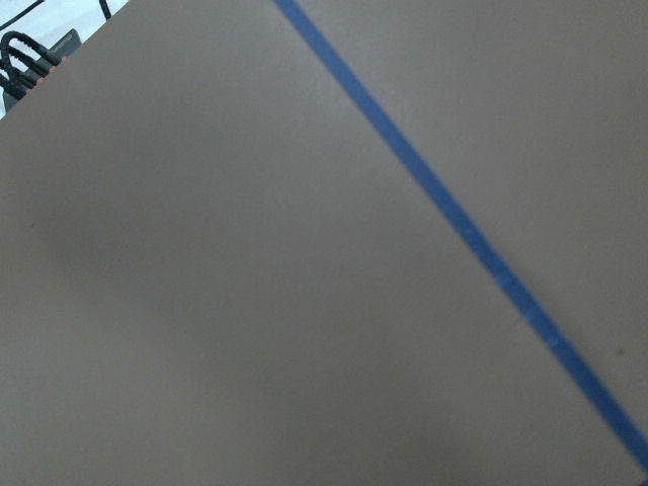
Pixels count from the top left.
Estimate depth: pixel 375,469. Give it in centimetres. 25.1 centimetres
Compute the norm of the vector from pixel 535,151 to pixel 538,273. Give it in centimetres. 6.6 centimetres
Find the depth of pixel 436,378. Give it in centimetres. 25.0 centimetres
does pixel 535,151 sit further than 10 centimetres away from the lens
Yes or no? Yes
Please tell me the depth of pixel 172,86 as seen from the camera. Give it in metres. 0.302 metres
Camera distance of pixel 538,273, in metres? 0.245 metres
